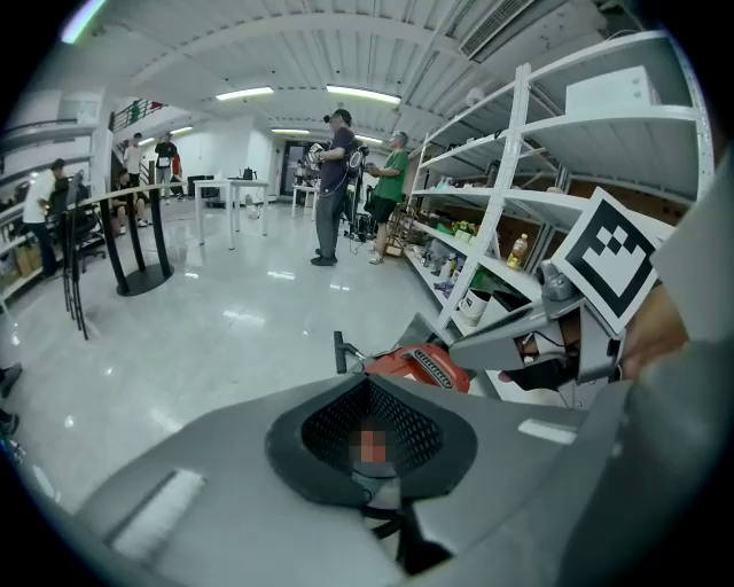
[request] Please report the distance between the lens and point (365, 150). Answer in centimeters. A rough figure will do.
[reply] 133 centimeters
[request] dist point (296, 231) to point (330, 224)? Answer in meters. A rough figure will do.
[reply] 1.46 meters
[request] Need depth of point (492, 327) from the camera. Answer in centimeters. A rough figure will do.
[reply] 15 centimeters
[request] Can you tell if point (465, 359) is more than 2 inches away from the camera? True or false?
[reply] True
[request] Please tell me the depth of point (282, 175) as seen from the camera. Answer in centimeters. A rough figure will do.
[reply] 569 centimeters
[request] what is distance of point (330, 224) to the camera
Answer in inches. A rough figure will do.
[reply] 65 inches
